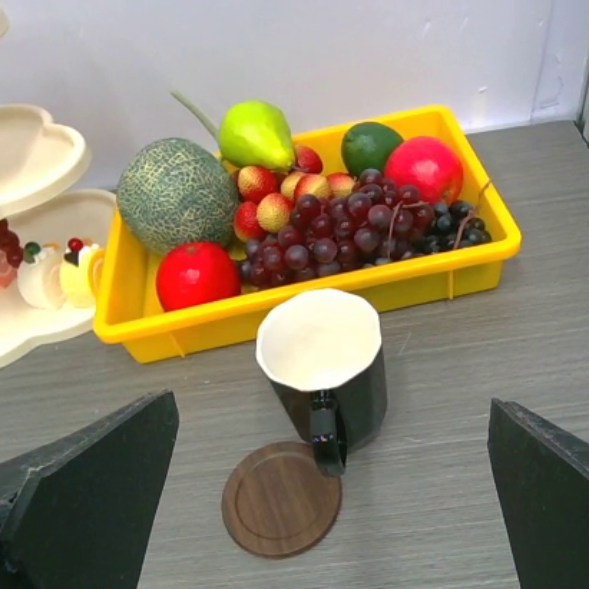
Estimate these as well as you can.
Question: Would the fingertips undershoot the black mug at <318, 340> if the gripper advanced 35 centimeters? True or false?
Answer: false

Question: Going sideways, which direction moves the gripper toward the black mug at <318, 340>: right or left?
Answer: left

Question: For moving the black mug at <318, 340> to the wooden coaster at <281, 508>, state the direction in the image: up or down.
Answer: down

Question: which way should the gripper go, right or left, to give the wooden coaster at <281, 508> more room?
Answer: right

